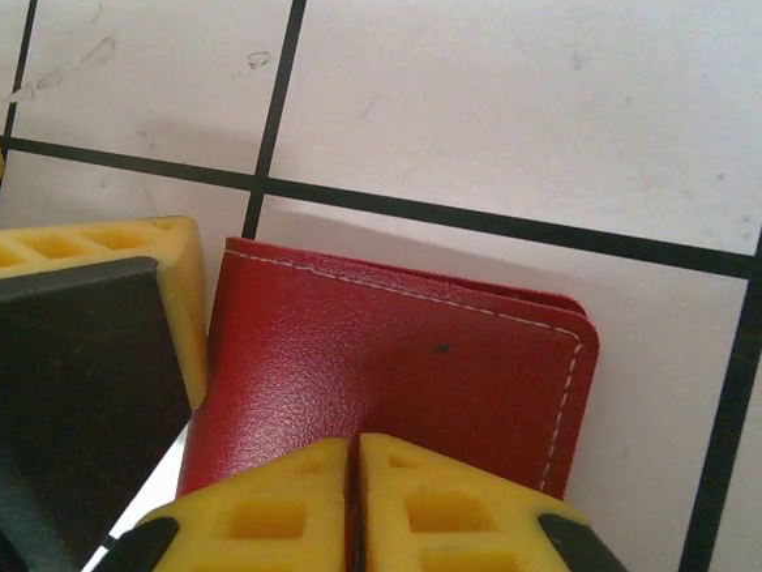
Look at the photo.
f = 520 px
The gripper is lined up with the folded card holder near <384, 361> once it moves 5 millimetres right and 16 millimetres up.
The remaining forward travel before the fingers are even with the folded card holder near <384, 361> is 10 millimetres.
